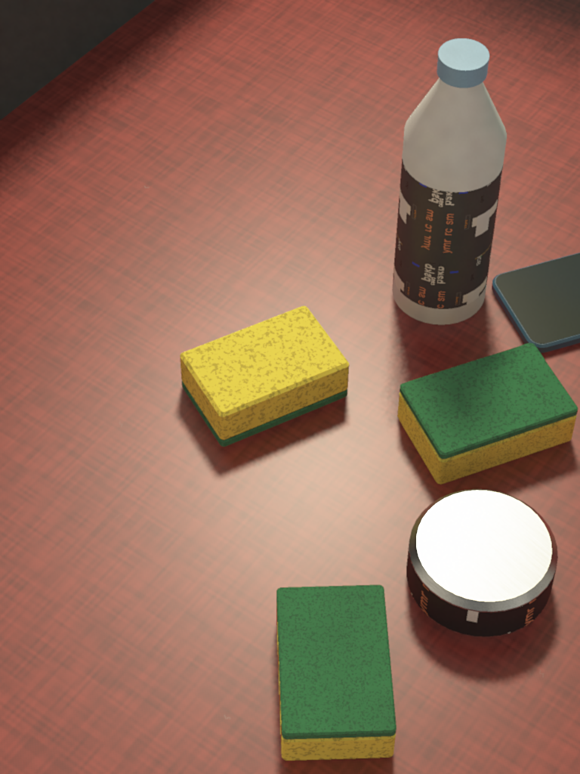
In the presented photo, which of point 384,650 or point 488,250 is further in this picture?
point 488,250

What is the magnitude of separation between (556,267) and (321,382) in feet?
0.66

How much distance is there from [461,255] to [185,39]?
0.36 m

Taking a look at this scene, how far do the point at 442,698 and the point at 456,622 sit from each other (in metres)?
0.04

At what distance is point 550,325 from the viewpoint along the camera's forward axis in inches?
43.12

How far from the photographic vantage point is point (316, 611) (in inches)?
36.36

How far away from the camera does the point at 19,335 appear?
1.10 m

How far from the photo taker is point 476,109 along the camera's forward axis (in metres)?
0.99

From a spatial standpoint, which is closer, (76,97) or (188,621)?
(188,621)

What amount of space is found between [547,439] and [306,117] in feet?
1.15

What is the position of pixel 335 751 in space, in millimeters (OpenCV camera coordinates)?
(24, 195, 889)

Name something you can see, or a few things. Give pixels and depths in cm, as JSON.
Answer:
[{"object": "bottle", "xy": [449, 191], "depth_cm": 101.6}]

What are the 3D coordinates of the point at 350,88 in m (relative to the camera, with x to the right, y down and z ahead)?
(0.046, -0.227, 1.265)

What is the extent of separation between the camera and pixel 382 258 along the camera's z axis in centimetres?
114.6

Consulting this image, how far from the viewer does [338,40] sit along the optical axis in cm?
130.4

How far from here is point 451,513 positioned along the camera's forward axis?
0.96 metres

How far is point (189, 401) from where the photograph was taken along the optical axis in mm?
1061

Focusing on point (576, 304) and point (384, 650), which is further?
point (576, 304)
